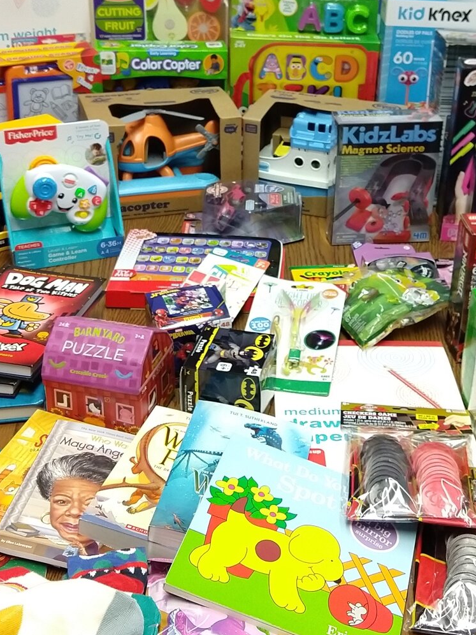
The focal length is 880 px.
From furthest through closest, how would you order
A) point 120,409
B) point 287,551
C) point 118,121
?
1. point 118,121
2. point 120,409
3. point 287,551

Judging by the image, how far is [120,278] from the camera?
4.58 ft

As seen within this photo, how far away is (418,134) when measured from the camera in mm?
1437

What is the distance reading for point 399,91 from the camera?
1.68 meters

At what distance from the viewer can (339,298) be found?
1341mm

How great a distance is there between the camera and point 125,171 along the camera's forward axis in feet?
5.43

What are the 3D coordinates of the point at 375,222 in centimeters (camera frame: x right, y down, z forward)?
(24, -17, 153)

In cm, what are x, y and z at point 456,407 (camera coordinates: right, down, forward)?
(29, 12, 118)

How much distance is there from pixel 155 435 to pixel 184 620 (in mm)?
239

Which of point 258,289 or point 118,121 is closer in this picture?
point 258,289

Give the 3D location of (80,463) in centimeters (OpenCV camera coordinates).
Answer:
(-18, 17, 107)

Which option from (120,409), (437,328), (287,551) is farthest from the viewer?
(437,328)

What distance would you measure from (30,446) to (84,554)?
183 millimetres

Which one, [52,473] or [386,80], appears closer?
[52,473]

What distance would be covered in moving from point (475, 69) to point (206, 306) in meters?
0.57

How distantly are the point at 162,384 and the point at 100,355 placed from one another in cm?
12

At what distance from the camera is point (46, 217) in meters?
1.51

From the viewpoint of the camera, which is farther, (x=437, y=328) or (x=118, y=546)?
(x=437, y=328)

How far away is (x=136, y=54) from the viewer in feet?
5.52

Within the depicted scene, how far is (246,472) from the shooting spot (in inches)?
40.0

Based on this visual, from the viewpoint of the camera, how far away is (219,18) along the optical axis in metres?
1.73

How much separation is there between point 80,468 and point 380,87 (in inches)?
39.5

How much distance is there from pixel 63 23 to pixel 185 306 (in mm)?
886
